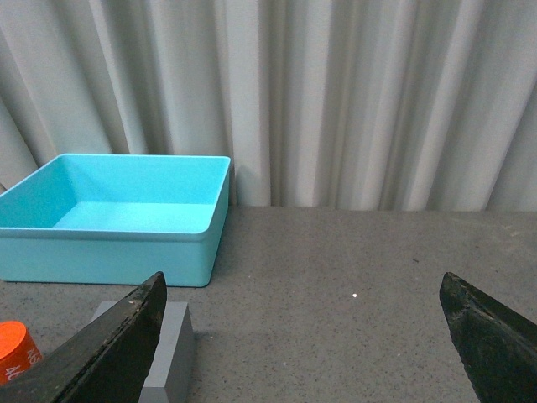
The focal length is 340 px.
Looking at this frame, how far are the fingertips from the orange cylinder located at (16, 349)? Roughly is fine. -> 0.32 m.
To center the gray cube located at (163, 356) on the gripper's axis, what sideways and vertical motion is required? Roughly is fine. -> 0.10 m to the left, 0.19 m down.
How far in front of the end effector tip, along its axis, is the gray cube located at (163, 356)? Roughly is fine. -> 0.11 m.
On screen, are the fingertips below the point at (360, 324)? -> No.
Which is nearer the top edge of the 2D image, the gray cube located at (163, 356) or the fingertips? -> The fingertips.
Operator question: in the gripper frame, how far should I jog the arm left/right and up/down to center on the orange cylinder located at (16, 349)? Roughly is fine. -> 0.23 m to the left, 0.19 m down.
